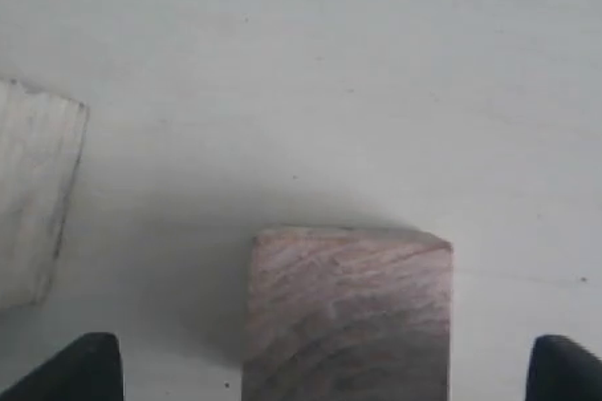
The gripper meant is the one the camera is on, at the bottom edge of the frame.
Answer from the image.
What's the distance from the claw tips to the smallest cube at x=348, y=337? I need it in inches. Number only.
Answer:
0.4
